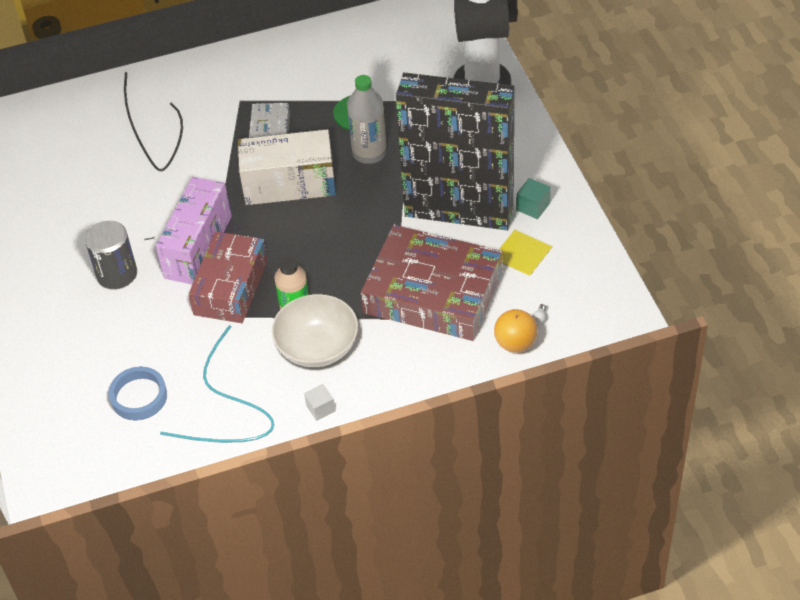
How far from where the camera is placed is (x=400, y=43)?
10.319 feet

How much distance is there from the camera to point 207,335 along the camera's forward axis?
2.70 m

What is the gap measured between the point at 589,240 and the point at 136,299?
0.81 metres

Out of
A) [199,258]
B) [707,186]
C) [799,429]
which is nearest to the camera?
[199,258]

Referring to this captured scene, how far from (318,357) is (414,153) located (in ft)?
1.29

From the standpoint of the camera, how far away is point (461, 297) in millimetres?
2645

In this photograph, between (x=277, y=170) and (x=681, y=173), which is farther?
(x=681, y=173)

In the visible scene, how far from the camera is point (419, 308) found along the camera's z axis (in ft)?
8.67

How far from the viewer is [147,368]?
2.63 metres

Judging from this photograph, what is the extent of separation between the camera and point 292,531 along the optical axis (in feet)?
8.43

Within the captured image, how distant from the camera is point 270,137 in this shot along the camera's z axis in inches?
112.80

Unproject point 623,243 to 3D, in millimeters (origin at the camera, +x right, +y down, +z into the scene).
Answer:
(540, -137, 3770)

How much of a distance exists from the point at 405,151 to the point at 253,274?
13.43 inches

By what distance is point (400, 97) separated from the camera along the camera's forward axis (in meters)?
2.61

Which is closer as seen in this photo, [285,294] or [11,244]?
[285,294]

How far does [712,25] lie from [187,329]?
6.939 ft

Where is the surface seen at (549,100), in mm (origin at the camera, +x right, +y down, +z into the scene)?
(392, -523, 4092)
